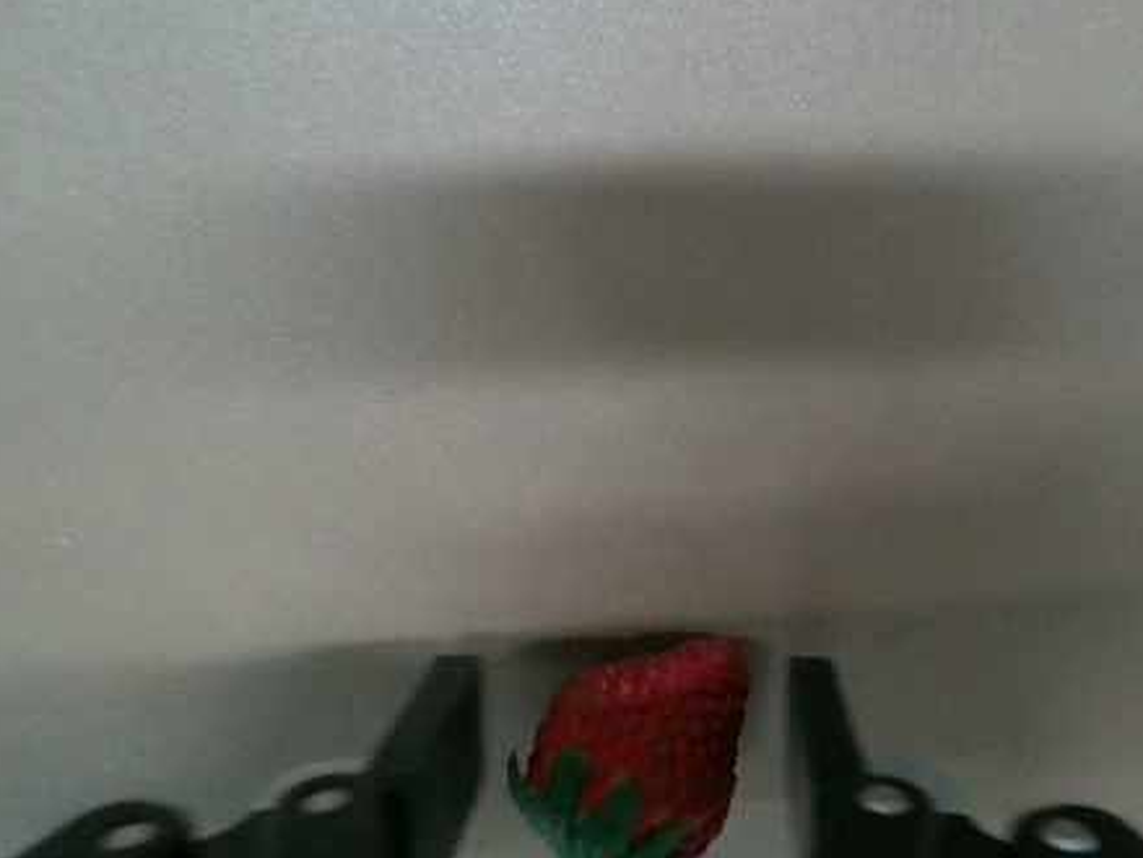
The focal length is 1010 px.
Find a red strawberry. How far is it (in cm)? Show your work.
Pixel: (629, 776)
Edge pixels: (558, 691), (726, 809)
Size in pixels = sqrt((726 - 558)^2 + (809 - 691)^2) = 205 px
Real size: about 2.9 cm
Depth = focal length * real size / size in pixels = 1010 * 2.9 / 205 = 14.3 cm
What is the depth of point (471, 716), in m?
0.153
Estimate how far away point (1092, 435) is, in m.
0.154
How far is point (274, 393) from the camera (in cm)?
14.9
